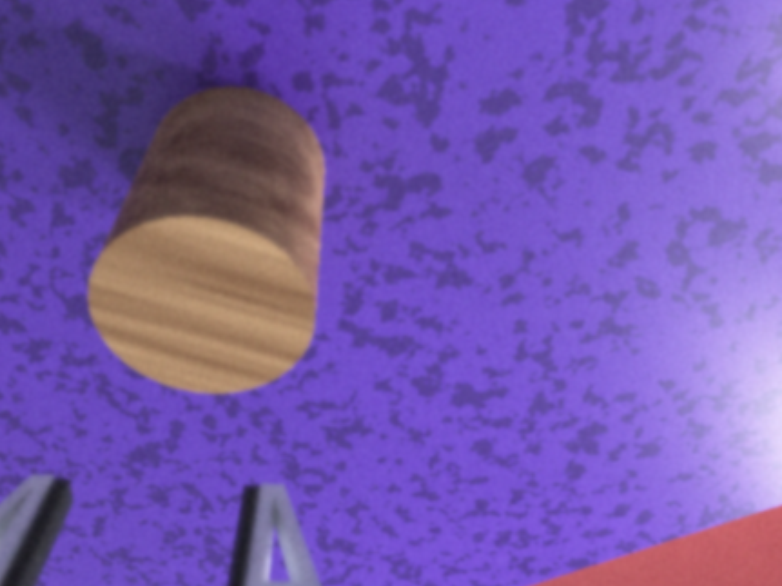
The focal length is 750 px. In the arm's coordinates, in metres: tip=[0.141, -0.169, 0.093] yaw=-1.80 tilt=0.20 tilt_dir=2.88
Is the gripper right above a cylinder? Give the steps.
Cylinder: pixel (216, 247)
Where the gripper would land: (202, 312)
Offset right in the picture ≈ 0.003 m
Offset up in the picture ≈ 0.014 m
Picture right, in the arm's axes = (cos(yaw), sin(yaw)) = (cos(-1.80), sin(-1.80)) = (-0.227, -0.974)
Picture up, in the arm's axes = (-sin(yaw), cos(yaw)) = (0.974, -0.227)
Move = offset right * picture right + offset up * picture up = 0.003 * (-0.227, -0.974) + 0.014 * (0.974, -0.227) = (0.013, -0.006) m
Target = tip + move = (0.141, -0.169) + (0.013, -0.006) = (0.154, -0.175) m
Length of the move = sqrt(0.013^2 + (-0.006)^2) = 0.014 m
Lined up (within 0.02 m)? 0.014 < 0.02, so yes
